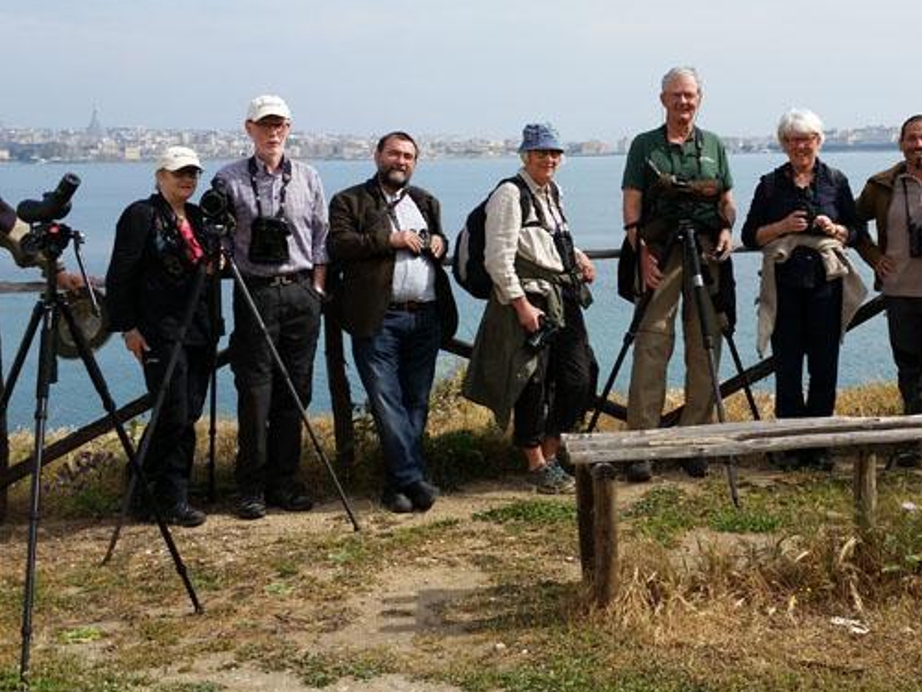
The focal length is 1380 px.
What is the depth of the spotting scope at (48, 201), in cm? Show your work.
Edge pixels: (19, 218), (81, 179)
True span ~ 28.6 cm
Apparent span = sqrt((81 - 19)**2 + (218 - 179)**2) = 73 px
Distance = focal length * true span / apparent span = 1380 * 28.6 / 73 = 540.7 cm
